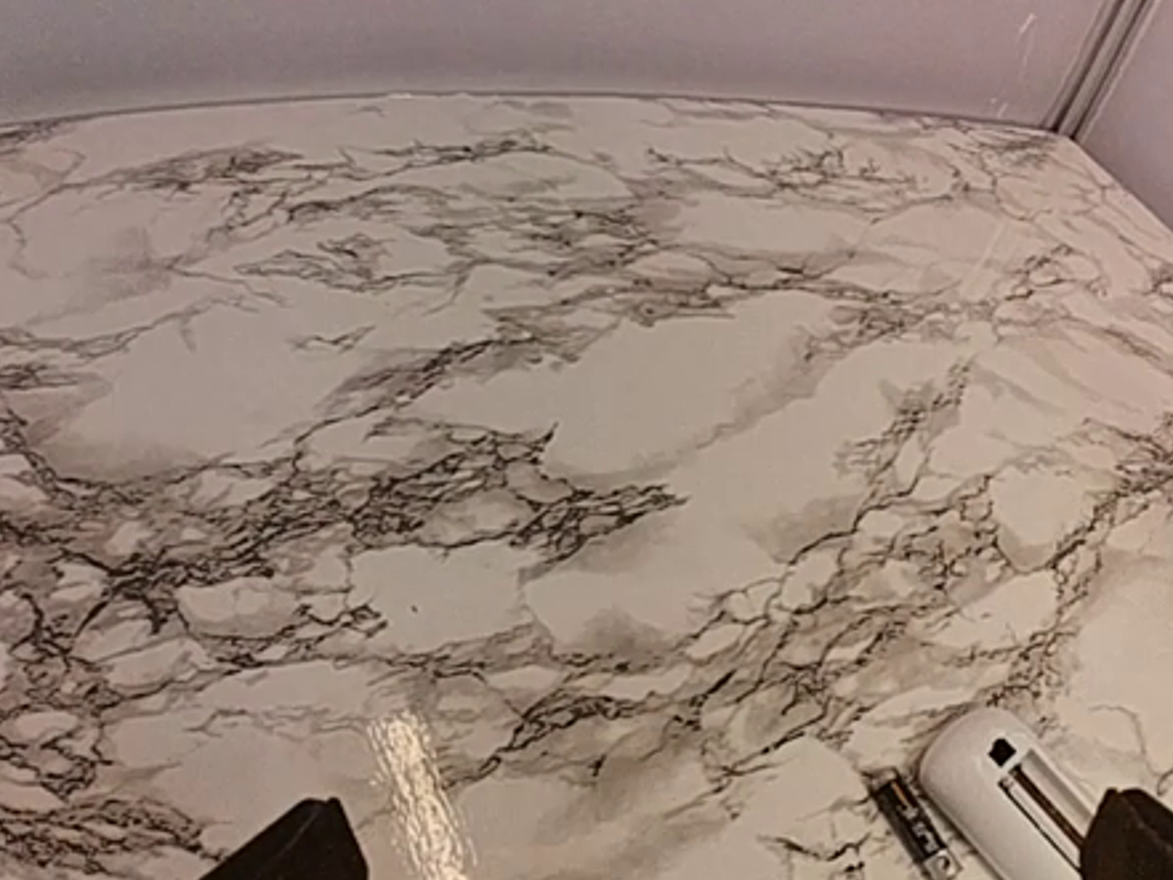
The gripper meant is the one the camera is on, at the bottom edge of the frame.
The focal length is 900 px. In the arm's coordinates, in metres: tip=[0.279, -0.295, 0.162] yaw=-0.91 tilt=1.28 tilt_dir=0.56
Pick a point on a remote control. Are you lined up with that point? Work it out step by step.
Remote control: at (1017, 814)
Spot straight below the gripper: below the picture
Gap right in the picture ≈ 0.139 m
Gap up in the picture ≈ 0.065 m
Picture right, in the arm's axes = (cos(yaw), sin(yaw)) = (cos(-0.91), sin(-0.91)) = (0.614, -0.790)
Picture up, in the arm's axes = (-sin(yaw), cos(yaw)) = (0.790, 0.614)
Move = gap right * picture right + gap up * picture up = 0.139 * (0.614, -0.790) + 0.065 * (0.790, 0.614) = (0.137, -0.070) m
Target = tip + move = (0.279, -0.295) + (0.137, -0.070) = (0.416, -0.365) m
Length of the move = sqrt(0.137^2 + (-0.070)^2) = 0.154 m
Lined up (within 0.02 m)? 0.154 >= 0.02, so no
